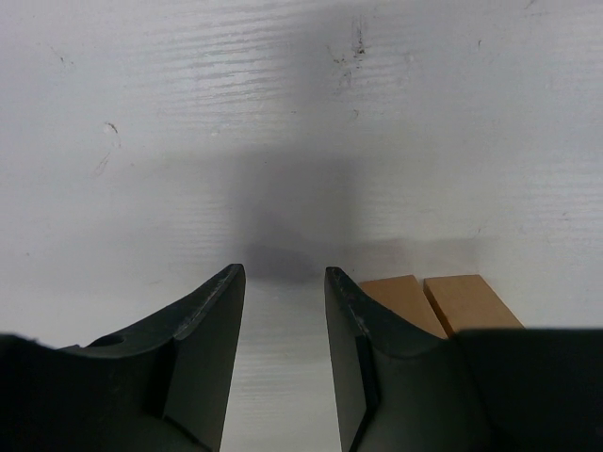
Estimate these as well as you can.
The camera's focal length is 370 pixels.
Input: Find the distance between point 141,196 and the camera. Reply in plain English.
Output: The distance between the lens and point 141,196 is 15.0 cm.
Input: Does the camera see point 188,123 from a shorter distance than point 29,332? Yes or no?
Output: yes
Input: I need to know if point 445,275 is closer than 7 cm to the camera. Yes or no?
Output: no
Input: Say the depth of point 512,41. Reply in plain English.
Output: From the look of it, point 512,41 is 12.5 cm from the camera.
